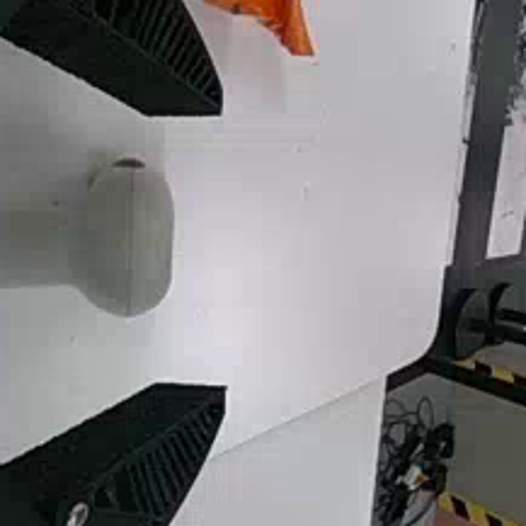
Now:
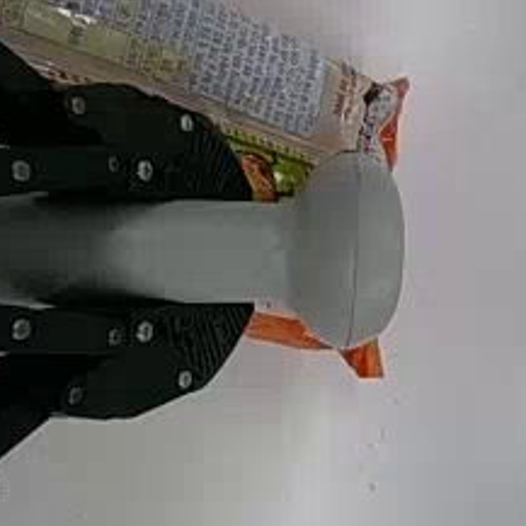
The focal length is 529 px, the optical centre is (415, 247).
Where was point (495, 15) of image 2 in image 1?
out of view
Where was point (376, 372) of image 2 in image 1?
[307, 49]
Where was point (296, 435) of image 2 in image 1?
[237, 127]
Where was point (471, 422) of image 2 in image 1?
[391, 146]
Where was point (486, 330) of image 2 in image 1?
[399, 59]
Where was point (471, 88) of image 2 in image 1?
out of view
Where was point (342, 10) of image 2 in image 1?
out of view
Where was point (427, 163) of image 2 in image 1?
out of view
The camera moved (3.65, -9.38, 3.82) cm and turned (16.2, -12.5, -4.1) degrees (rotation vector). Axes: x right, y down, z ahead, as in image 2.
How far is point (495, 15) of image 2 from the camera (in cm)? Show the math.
Match in image 1: out of view, so can't triangulate
Depth ~ 41.3 cm
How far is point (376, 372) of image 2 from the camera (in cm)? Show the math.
Match in image 1: (307, 49)
Lens distortion: small
Corrected for the turn = (307, 49) rotated by (-16.2, 12.5, 4.1) degrees = (436, 207)
Parallax in y = 207 - 372 = -165 px
Pixels from centre = 207 - 247 = -40 px
Depth = (focal length * move down - pixels from centre * move ahead) / parallax = (529 * (-9.38) - (-40) * 3.82) / (-165) = (-4962.02 - (-152.8)) / (-165) = -4809.22 / (-165) = 29.1 cm
